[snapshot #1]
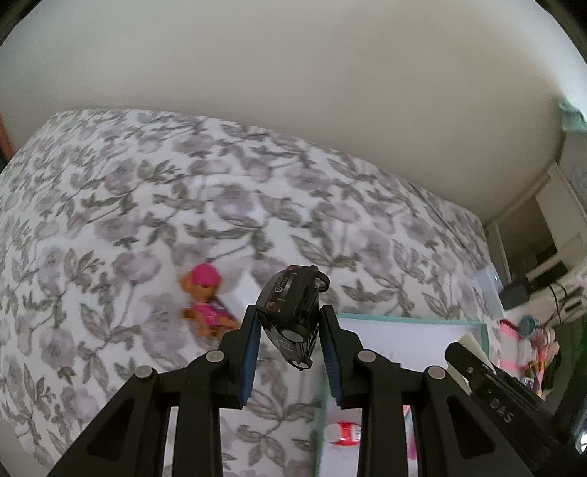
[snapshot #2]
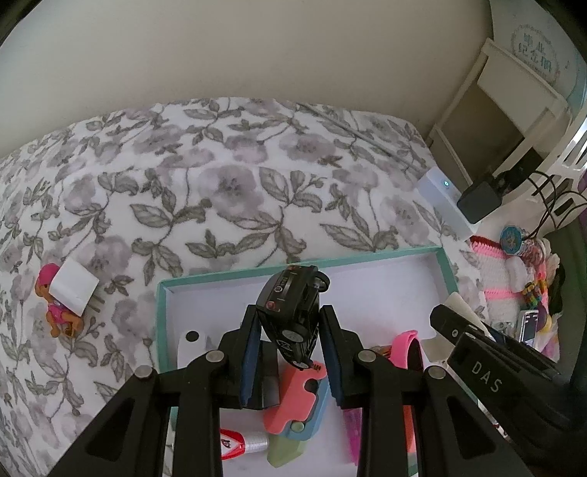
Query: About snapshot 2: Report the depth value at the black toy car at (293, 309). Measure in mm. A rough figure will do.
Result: 99
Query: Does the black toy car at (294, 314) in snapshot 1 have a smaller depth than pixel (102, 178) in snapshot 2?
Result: Yes
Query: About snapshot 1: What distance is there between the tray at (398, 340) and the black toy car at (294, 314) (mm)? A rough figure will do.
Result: 235
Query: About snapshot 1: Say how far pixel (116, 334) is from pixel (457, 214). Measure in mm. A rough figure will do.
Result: 646
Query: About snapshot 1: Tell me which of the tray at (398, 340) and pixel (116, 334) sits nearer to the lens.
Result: pixel (116, 334)
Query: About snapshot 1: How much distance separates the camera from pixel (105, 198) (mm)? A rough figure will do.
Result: 275
